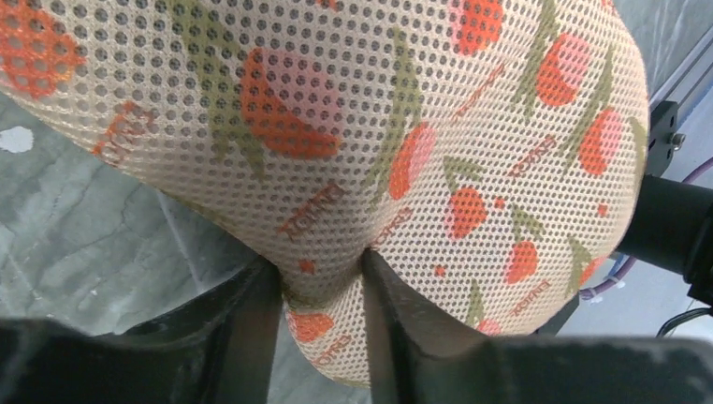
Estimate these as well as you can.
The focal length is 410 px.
Q1. Work out how far pixel <416, 336> is from pixel <492, 288>. Answer in metres.
A1. 0.120

Q2. What distance is pixel <101, 230> from the camera at in metres?
A2. 0.113

Q3. Say how far pixel <461, 167> is from pixel <494, 300>. Answer in metres.
A3. 0.071

Q4. What's the z-distance of pixel <461, 167> from the camera in metres?
A4. 0.147

Q5. Which is at less depth: pixel <416, 336> or pixel <494, 300>?
A5. pixel <416, 336>

Q6. Camera-to-pixel <692, 154> range in metres?
A6. 0.433

